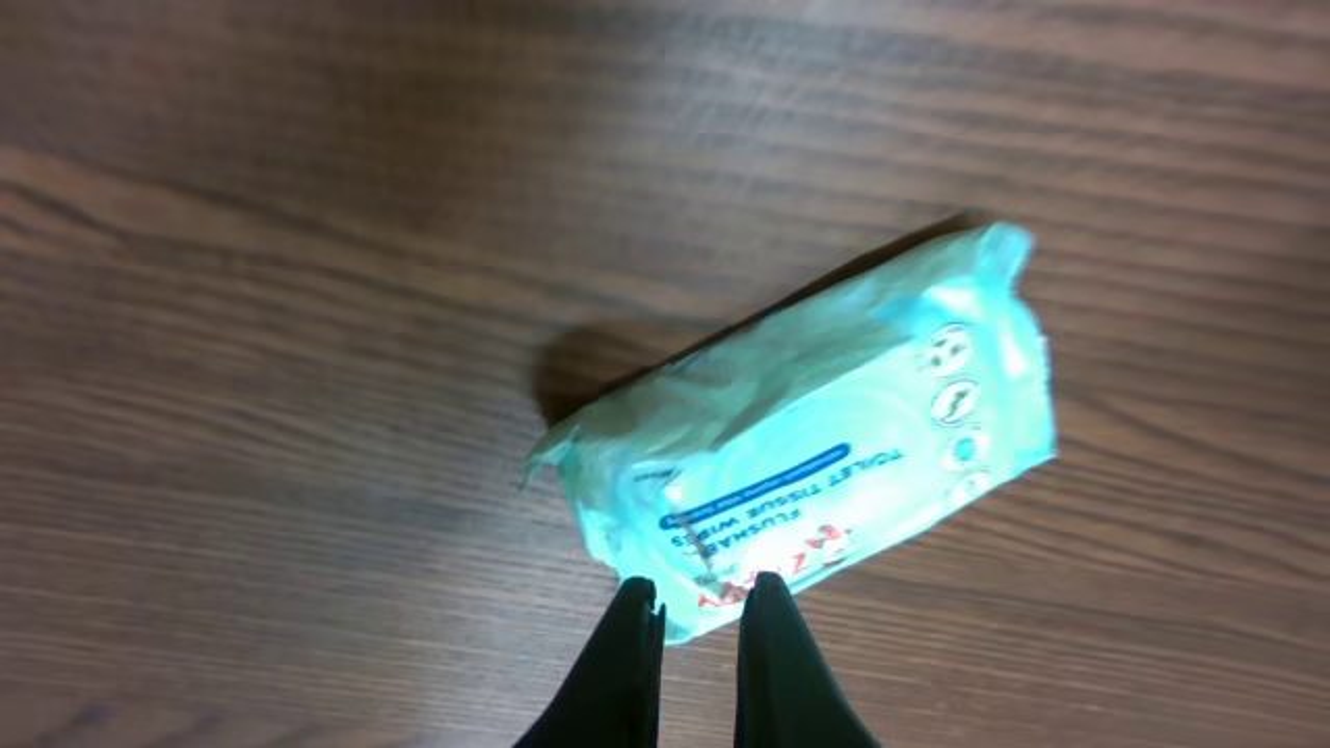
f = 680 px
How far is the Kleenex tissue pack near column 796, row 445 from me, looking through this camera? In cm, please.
~15.6 cm.

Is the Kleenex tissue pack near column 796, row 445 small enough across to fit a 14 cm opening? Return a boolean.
True

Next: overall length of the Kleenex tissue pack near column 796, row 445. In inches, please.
~4.7 in.

